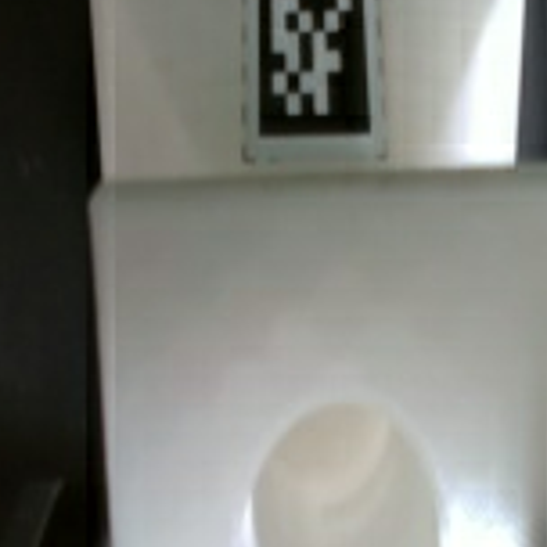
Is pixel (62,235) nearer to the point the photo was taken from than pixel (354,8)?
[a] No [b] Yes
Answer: a
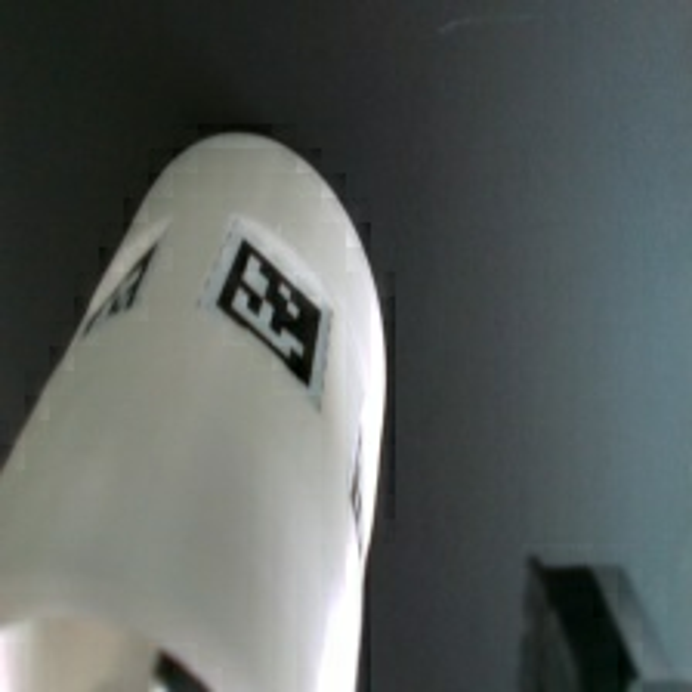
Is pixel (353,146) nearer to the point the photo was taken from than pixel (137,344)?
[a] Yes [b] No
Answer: b
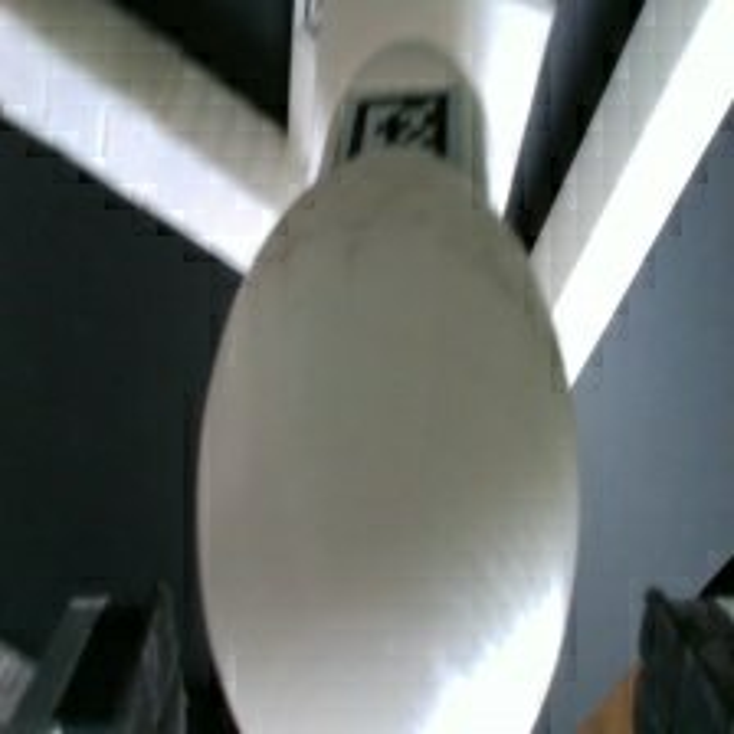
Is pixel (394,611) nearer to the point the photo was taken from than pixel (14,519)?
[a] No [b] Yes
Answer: b
